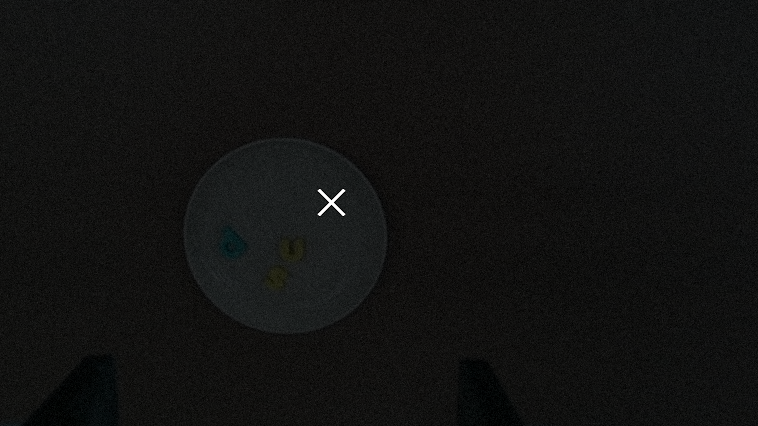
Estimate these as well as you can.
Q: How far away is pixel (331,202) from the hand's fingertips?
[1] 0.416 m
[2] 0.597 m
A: 1
